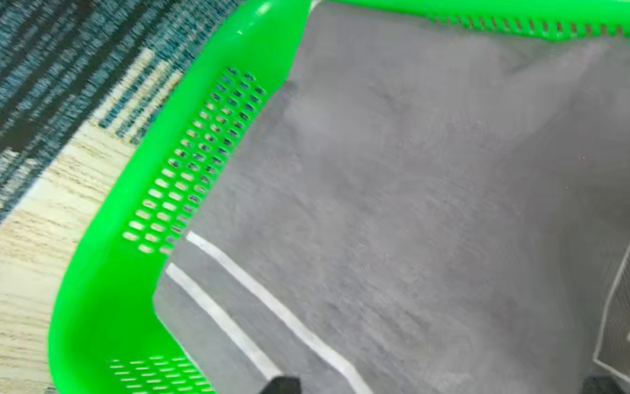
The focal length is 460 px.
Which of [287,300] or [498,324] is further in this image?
[287,300]

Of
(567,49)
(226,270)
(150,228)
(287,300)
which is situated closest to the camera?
(567,49)

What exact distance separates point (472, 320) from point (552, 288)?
0.034m

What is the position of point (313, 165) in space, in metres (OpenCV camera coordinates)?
(0.001, -0.017, 0.268)

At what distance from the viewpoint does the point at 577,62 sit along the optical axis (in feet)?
0.575

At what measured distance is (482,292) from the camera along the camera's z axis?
17.6 centimetres

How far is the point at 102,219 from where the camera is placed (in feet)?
1.116

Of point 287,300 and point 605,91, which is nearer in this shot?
point 605,91

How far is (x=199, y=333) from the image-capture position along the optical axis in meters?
0.274

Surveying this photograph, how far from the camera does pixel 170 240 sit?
0.352 m

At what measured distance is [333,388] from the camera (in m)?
0.207

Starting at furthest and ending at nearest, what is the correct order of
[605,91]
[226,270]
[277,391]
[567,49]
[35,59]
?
[35,59] > [226,270] > [567,49] > [605,91] > [277,391]

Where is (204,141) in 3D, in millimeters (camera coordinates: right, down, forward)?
(-72, -38, 353)

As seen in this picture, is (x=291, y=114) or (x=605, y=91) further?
(x=291, y=114)

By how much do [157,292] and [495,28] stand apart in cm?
23.9

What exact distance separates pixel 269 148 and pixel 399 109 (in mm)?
91

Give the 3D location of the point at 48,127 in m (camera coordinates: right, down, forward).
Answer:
(-0.191, -0.052, 0.407)

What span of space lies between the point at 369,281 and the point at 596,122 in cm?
11.9

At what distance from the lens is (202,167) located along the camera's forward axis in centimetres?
35.5

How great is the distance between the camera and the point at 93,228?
340 millimetres

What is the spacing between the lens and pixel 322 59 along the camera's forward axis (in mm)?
287

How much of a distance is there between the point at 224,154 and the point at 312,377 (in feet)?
0.616

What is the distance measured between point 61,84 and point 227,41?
132 millimetres
